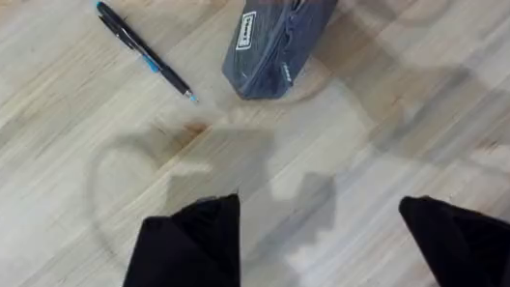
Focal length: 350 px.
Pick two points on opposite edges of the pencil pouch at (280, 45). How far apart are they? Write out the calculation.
Actual span ~ 7.8 cm
Edges: (237, 29), (307, 56)
Span in the image = sqrt((307 - 237)**2 + (56 - 29)**2) = 75 px
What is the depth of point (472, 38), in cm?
43.6
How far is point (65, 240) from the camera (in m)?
0.38
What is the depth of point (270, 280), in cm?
40.9
